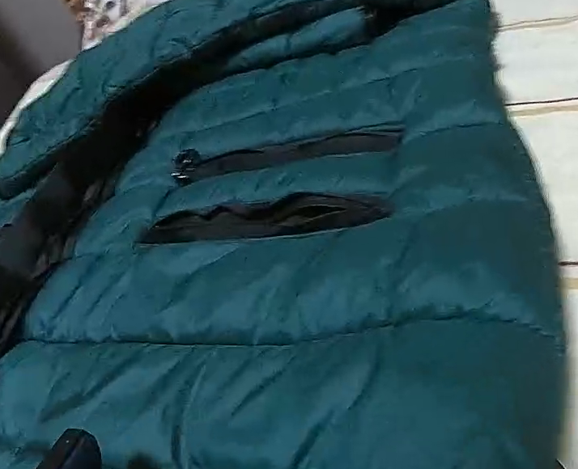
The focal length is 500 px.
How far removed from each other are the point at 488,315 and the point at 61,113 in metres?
0.36

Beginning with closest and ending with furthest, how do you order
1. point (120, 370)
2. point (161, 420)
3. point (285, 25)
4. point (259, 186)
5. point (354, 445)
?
point (354, 445)
point (161, 420)
point (120, 370)
point (259, 186)
point (285, 25)

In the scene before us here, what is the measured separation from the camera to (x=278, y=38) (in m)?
0.29

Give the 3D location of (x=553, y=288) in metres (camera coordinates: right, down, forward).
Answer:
(0.064, 0.011, 0.109)

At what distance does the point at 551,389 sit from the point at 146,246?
15.7 centimetres

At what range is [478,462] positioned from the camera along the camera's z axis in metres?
0.08

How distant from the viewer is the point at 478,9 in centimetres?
25.5

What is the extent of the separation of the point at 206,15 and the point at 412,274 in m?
0.26

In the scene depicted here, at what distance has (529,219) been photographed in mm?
125

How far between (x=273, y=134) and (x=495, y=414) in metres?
0.17

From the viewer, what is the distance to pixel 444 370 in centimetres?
9.6

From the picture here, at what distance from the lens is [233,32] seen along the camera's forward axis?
29.1cm

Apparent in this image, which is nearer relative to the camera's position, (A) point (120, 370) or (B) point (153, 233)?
(A) point (120, 370)

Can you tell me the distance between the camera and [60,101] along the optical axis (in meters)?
0.37

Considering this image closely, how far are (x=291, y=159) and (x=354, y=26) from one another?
11.9 cm

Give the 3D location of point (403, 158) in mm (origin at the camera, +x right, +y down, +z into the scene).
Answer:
(40, -27, 171)

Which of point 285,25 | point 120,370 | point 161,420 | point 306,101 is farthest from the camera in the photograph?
point 285,25

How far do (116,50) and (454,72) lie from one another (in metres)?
0.26

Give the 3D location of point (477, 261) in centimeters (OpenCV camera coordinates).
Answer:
(4.5, 0.6, 11.3)

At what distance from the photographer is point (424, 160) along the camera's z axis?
0.531ft

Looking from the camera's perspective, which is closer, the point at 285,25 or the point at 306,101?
the point at 306,101

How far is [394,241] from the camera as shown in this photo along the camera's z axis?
12.9 centimetres

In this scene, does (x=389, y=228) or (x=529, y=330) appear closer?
(x=529, y=330)
